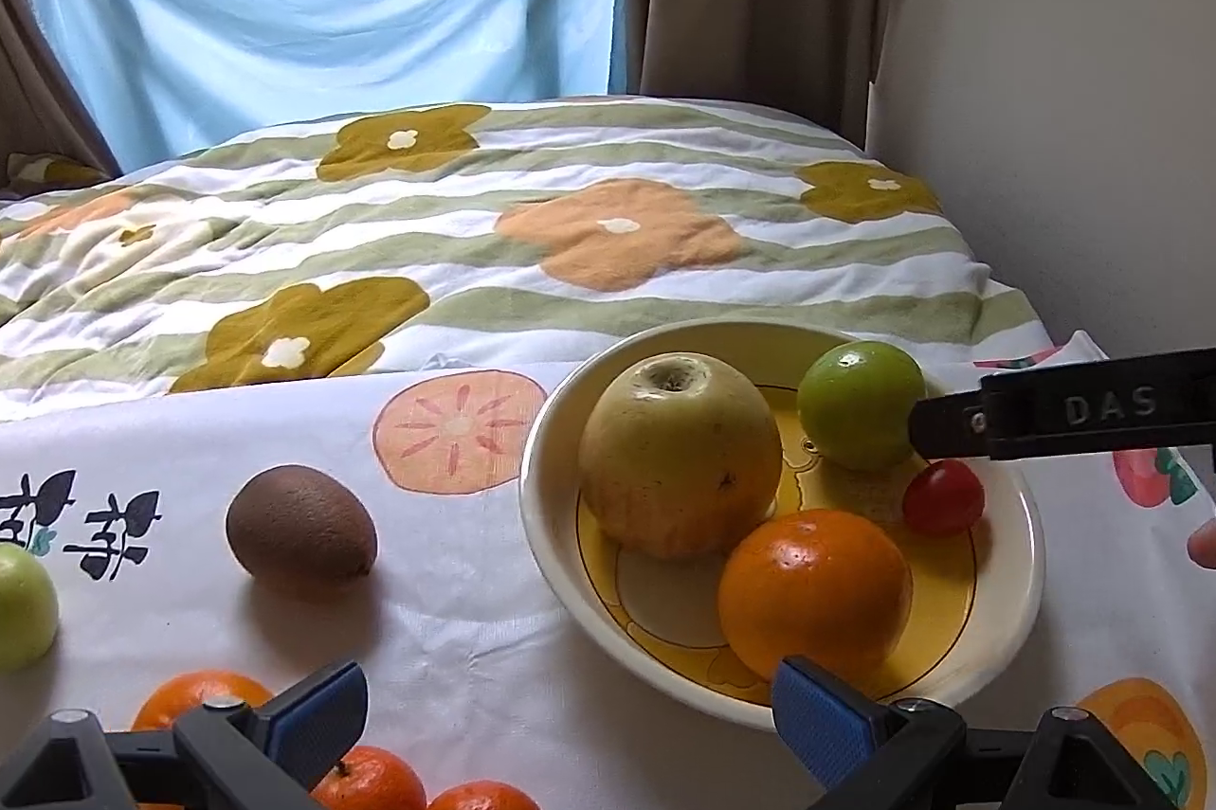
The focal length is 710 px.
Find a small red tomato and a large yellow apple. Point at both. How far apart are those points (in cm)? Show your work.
Small red tomato: at (945, 497), depth ≈ 24.6 cm
Large yellow apple: at (680, 458), depth ≈ 21.9 cm
Gap in the image plane ≈ 11.1 cm
Depth gap = 24.6 - 21.9 = 2.7 cm
Total distance = sqrt(gap in the image plane^2 + depth gap^2) = sqrt(11.1^2 + 2.7^2) = 11.4 cm
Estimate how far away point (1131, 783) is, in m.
0.067
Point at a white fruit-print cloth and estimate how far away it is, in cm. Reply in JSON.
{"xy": [467, 628], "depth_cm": 24.6}
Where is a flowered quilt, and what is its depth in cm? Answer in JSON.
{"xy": [486, 230], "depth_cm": 79.5}
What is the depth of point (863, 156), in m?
1.005
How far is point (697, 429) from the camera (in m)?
0.220
